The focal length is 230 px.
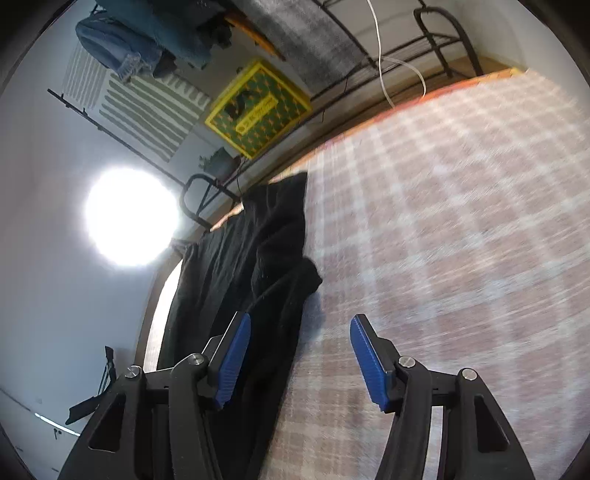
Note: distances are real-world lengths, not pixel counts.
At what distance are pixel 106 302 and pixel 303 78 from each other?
2.861 m

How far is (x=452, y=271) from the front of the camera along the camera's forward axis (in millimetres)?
131

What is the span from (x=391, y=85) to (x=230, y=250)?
1.037 meters

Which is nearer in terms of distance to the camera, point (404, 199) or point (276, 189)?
point (404, 199)

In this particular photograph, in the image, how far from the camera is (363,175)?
0.239m

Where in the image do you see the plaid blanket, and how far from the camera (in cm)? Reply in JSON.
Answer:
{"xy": [443, 222], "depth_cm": 15.1}

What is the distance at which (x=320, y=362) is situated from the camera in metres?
0.169

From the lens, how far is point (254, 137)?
793 millimetres

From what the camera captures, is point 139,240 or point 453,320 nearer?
point 453,320

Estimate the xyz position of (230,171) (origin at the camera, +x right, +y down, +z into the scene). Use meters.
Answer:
(-0.322, -0.401, 1.021)

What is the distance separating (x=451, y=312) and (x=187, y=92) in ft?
3.357

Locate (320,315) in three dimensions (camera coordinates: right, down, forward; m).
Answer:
(0.020, 0.051, 0.192)

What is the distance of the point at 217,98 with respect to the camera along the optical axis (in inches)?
29.22

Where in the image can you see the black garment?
[251, 259]

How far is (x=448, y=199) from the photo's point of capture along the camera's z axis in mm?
155

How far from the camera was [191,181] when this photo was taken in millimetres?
1100

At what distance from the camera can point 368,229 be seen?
0.657ft

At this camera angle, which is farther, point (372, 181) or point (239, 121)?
point (239, 121)

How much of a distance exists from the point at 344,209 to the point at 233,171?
0.934 m
